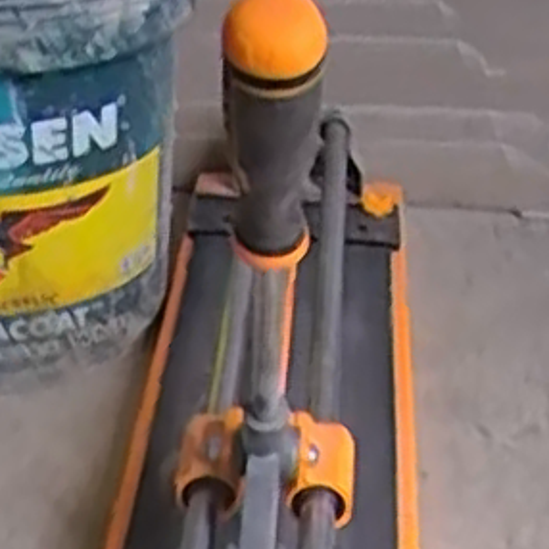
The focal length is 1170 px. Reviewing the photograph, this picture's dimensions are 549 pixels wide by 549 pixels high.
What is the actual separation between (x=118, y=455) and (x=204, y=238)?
250 mm

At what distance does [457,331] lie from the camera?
0.98 m

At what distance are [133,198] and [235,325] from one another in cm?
12.1

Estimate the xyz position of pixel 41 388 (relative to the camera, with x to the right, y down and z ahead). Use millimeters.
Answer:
(-178, 87, 890)

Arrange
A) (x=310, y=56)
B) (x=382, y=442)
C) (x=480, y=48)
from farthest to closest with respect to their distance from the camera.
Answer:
(x=480, y=48) > (x=382, y=442) > (x=310, y=56)

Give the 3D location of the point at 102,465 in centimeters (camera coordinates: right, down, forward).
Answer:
(-12.1, 13.5, 82.0)

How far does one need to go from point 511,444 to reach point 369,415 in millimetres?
117

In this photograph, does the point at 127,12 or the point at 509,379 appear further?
the point at 509,379

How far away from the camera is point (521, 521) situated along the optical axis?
806 millimetres

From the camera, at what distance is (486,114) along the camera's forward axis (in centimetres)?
110.9

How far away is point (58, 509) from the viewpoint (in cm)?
78.8

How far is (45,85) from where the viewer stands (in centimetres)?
74.1

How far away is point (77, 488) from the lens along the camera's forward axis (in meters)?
0.80

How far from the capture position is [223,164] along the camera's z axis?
1.07 metres

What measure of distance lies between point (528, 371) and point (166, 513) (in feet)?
1.11

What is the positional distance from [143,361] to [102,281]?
82 millimetres

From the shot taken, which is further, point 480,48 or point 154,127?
point 480,48

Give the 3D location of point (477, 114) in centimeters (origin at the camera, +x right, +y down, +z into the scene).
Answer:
(19.2, -15.1, 112.8)

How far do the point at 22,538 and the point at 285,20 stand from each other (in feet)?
1.64

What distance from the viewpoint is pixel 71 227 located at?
2.651 ft

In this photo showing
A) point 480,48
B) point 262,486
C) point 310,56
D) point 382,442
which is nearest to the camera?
point 310,56

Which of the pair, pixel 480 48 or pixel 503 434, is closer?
pixel 503 434

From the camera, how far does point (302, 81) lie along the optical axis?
1.256 ft
